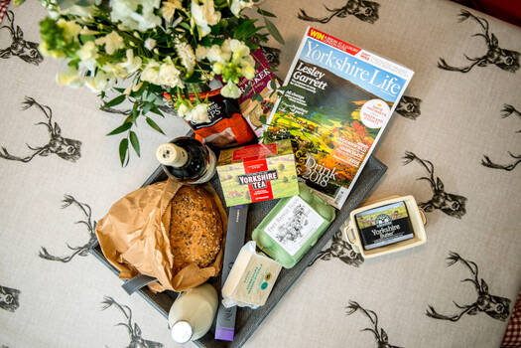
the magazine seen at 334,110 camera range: 28.5 in
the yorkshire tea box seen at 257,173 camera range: 27.0 in
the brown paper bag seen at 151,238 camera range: 25.7 in
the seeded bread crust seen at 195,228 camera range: 26.9 in
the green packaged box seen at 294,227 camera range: 28.0 in
